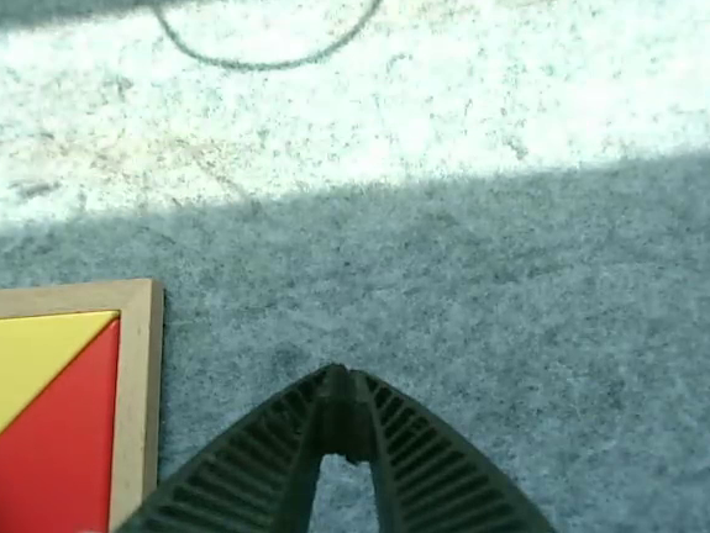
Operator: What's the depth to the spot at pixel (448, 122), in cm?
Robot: About 18.8 cm.
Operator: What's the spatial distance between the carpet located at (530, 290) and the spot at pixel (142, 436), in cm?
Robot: About 12.3 cm.
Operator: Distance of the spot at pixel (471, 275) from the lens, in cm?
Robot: About 17.3 cm.
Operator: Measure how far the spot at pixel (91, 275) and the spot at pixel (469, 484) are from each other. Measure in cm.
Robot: About 14.8 cm.
